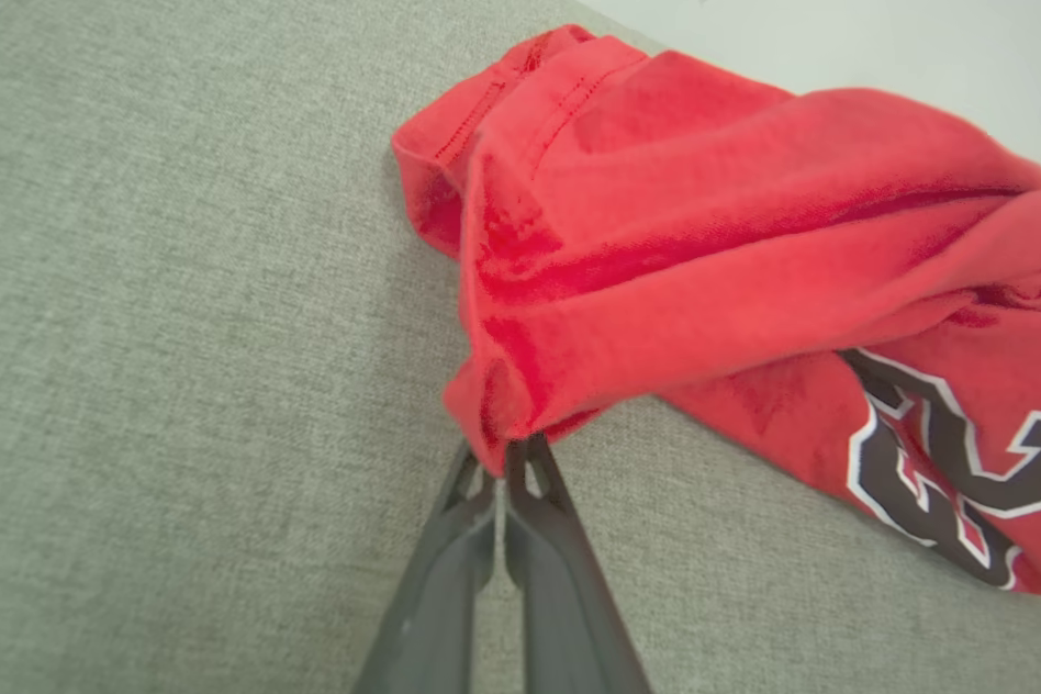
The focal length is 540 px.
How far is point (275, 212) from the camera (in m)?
0.127
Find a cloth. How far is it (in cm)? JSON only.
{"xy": [765, 254], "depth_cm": 11.2}
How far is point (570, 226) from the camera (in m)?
0.124
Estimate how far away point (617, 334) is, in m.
0.105
